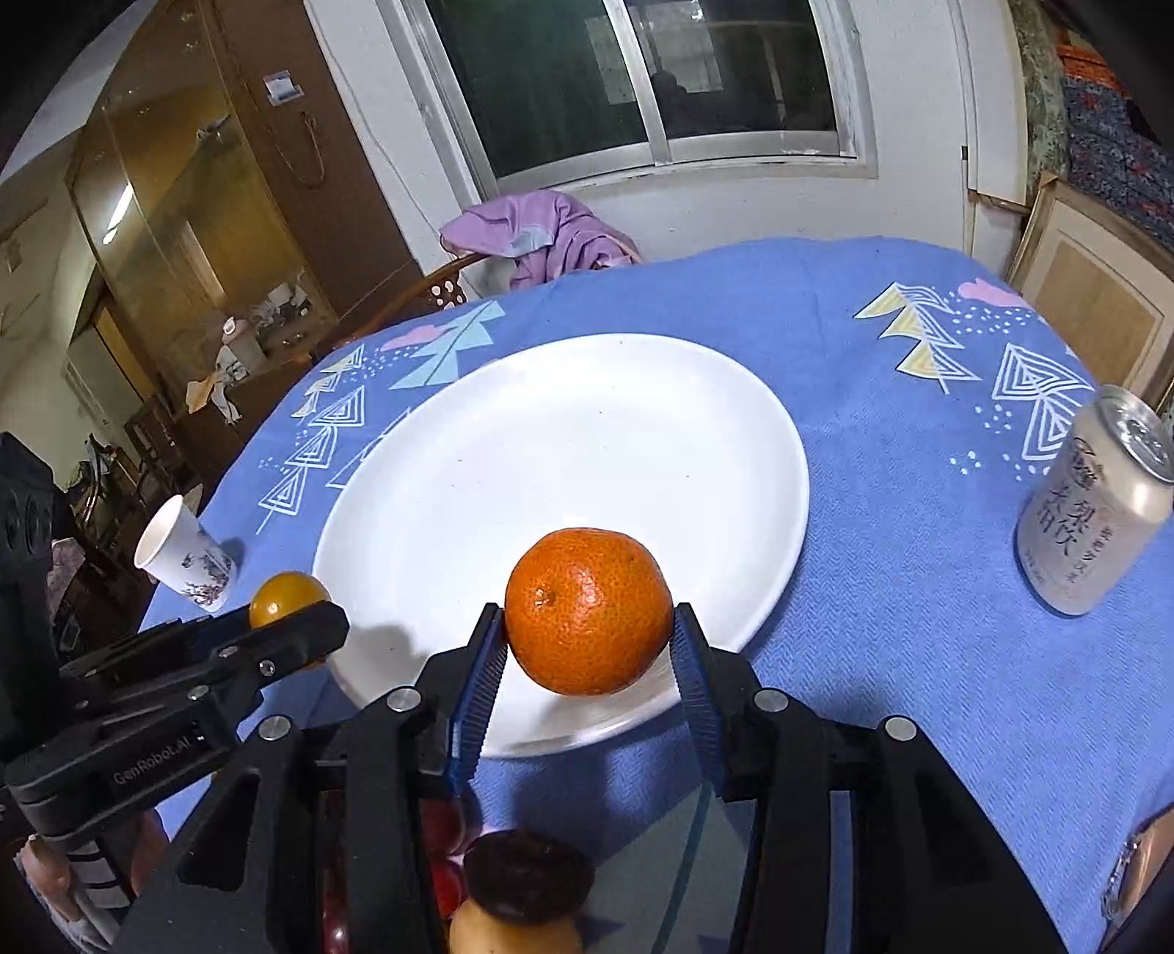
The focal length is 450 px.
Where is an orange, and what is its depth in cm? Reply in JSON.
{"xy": [588, 604], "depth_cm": 10.5}
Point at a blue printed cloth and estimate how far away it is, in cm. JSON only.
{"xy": [931, 395], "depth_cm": 21.8}
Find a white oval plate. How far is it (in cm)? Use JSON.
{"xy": [654, 439], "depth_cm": 24.9}
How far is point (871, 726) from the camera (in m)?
0.13
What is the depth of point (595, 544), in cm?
11.4
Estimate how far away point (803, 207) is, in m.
0.90
